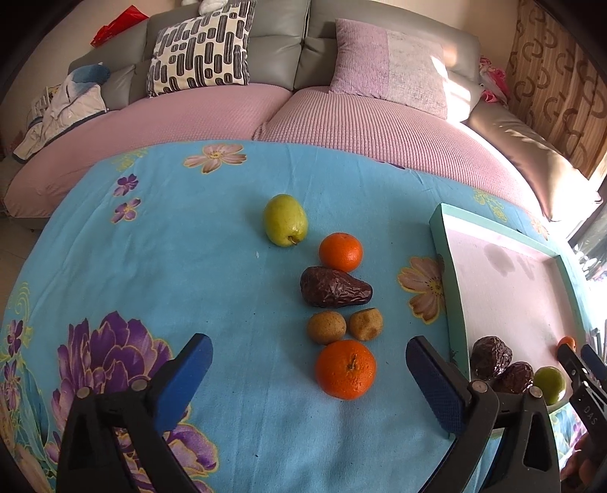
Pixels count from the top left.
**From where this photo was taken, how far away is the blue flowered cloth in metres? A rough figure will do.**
0.19 m

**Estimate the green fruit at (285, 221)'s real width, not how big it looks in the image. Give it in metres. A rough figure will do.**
0.04 m

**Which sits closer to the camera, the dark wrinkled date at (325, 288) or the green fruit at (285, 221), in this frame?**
the dark wrinkled date

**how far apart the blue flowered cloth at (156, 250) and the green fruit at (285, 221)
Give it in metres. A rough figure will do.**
0.13 m

